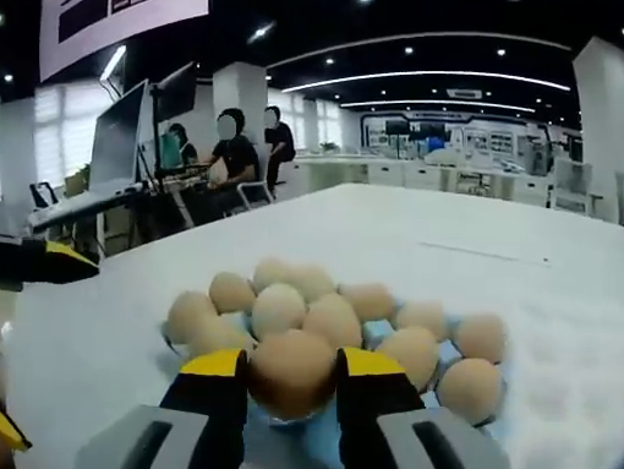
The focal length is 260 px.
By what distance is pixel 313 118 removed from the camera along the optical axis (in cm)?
540.4

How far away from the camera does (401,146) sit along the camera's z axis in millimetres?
5214

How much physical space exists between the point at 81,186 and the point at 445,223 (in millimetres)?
3088

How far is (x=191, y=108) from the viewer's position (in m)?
1.33

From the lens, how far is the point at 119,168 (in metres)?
0.46

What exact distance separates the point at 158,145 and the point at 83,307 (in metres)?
1.57

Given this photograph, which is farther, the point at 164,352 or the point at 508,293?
the point at 508,293

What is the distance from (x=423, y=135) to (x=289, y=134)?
319.1cm

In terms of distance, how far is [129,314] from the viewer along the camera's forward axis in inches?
9.04

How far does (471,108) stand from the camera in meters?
4.43

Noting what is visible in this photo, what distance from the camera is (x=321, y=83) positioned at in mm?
4988

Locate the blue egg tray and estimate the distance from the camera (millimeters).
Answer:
(319, 441), 94 millimeters

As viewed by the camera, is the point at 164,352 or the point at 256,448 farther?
the point at 164,352

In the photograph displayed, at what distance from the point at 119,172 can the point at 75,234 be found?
1.53m

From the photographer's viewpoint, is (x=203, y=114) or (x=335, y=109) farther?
(x=335, y=109)

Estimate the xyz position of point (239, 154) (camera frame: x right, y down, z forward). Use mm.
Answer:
(-606, -671, 2040)

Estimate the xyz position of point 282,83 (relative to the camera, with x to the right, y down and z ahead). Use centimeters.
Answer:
(-63.7, -347.8, 521.6)

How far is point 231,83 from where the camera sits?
3651 millimetres
